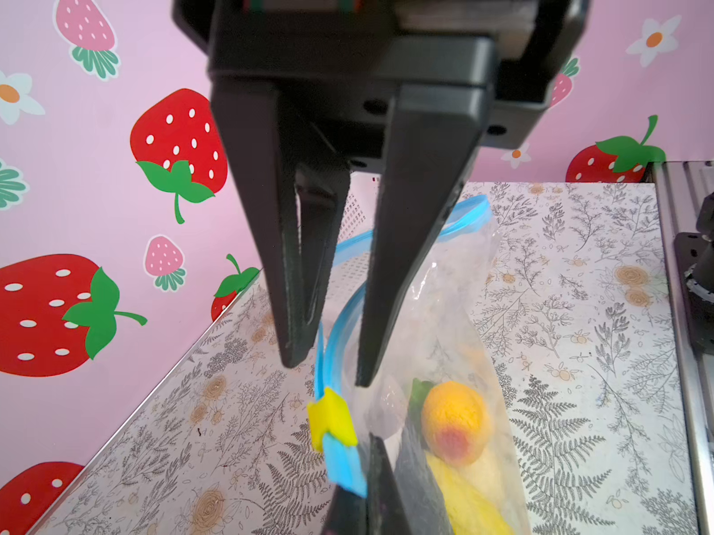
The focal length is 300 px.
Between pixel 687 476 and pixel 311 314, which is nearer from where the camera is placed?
pixel 311 314

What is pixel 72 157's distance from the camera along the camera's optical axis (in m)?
0.456

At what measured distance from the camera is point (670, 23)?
45.6 cm

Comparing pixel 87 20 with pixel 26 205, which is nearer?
pixel 26 205

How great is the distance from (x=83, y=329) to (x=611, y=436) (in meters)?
0.729

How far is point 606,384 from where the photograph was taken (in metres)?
0.337

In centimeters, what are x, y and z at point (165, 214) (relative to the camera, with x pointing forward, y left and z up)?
(56.4, 34.8, 8.9)

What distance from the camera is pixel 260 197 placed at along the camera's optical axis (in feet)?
0.272

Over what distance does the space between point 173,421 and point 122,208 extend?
0.336 m

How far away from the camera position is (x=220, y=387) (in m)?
0.507

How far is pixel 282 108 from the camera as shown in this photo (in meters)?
0.078

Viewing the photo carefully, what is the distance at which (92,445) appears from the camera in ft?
1.650

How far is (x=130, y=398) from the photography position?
542 millimetres

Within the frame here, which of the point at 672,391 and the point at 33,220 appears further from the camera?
the point at 33,220

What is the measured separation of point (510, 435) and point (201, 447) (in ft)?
1.393

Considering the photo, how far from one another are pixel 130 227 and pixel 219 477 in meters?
0.401

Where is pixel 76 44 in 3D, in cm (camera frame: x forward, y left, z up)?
(44.7, 39.0, 29.2)

